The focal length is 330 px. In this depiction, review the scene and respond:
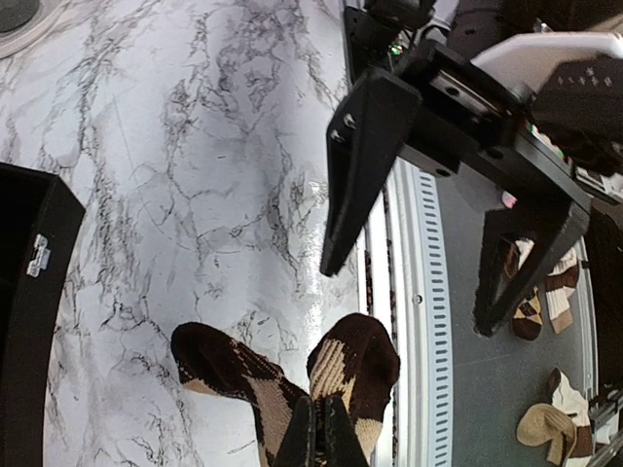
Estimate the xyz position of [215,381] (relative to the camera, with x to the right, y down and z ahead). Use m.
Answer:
(-0.046, 0.064, 0.134)

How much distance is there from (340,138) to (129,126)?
10.80 inches

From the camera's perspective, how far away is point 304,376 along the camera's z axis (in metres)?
0.30

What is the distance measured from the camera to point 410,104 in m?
0.10

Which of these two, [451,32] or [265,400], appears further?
[451,32]

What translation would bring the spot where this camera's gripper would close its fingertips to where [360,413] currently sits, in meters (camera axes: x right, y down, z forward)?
(0.017, 0.018, 0.028)

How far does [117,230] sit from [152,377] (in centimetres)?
14.0

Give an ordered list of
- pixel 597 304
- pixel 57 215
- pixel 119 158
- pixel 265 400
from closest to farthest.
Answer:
1. pixel 265 400
2. pixel 57 215
3. pixel 119 158
4. pixel 597 304

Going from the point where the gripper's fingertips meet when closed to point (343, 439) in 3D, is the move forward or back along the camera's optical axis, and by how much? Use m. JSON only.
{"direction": "back", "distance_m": 0.025}

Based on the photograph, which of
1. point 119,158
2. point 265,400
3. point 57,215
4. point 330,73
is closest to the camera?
point 265,400

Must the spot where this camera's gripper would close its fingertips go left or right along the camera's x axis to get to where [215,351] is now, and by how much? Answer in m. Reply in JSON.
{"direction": "left", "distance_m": 0.045}

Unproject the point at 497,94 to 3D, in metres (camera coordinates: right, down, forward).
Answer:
(0.074, -0.060, 0.112)

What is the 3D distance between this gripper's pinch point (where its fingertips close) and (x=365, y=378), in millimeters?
39

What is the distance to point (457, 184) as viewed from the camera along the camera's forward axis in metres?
0.44

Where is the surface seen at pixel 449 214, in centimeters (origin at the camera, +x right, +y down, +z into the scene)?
(17.7, -3.5, 41.7)

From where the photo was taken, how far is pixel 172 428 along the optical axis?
24.2 centimetres

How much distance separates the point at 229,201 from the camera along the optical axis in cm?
31.9

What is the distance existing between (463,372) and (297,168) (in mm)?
316

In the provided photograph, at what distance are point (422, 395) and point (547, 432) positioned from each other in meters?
0.28

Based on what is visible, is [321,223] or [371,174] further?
[321,223]

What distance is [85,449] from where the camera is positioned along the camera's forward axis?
20.5 centimetres

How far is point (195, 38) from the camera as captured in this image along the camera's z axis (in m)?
0.36

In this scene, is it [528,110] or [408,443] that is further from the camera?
[408,443]

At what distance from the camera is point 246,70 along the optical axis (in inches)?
14.63

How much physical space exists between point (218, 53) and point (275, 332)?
34.7 cm

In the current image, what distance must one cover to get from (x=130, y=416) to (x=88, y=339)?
0.262ft

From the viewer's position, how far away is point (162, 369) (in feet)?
0.84
